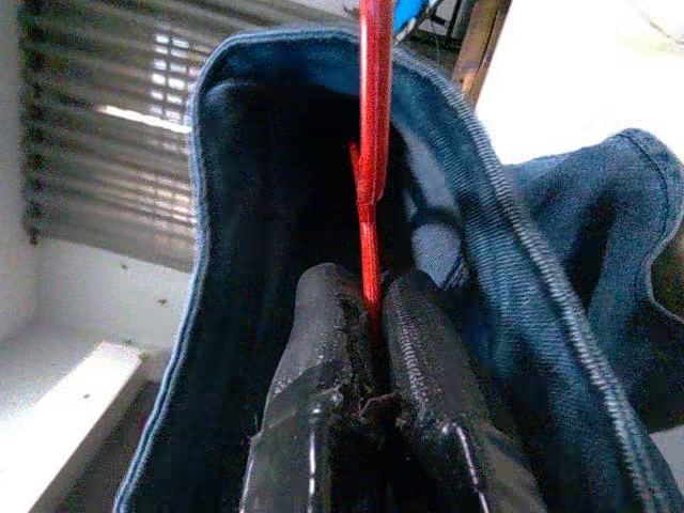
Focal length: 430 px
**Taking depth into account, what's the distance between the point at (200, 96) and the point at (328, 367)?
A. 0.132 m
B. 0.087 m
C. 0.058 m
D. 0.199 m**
B

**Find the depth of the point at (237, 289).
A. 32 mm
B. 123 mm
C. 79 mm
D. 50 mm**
B

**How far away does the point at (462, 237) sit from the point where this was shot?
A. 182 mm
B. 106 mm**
B

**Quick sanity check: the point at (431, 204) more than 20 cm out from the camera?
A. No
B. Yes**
A

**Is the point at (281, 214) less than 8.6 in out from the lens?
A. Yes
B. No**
A

